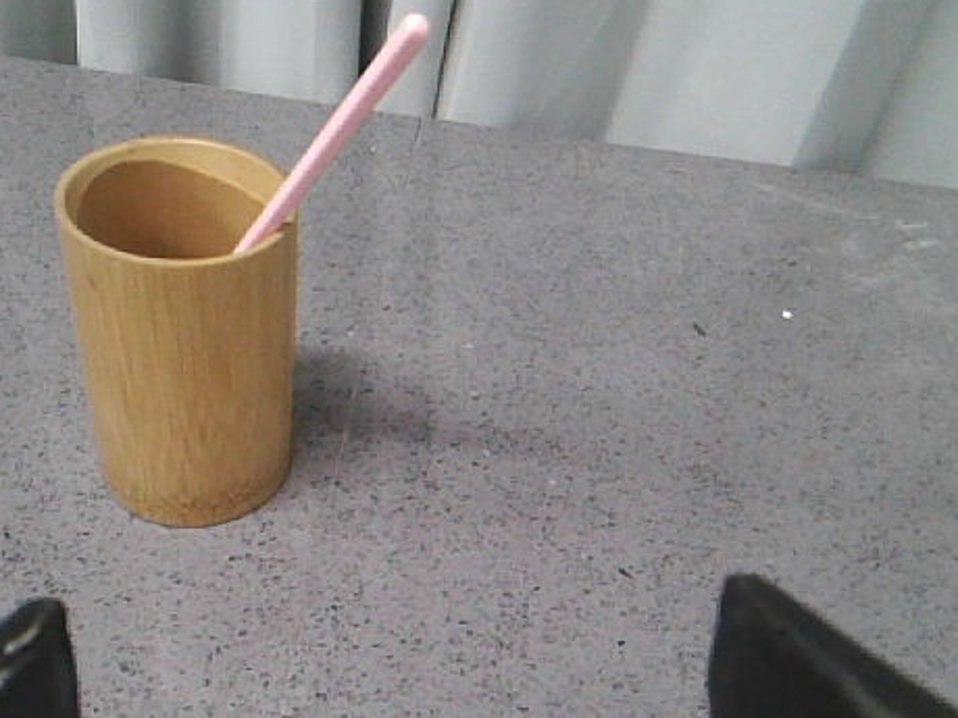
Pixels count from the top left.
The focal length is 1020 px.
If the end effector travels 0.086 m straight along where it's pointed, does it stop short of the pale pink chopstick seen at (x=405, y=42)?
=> yes
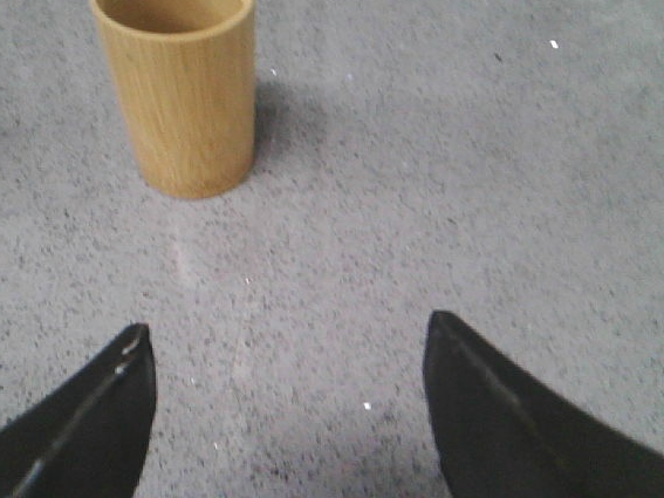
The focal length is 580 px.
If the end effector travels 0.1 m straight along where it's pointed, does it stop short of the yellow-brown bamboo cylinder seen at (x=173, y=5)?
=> yes
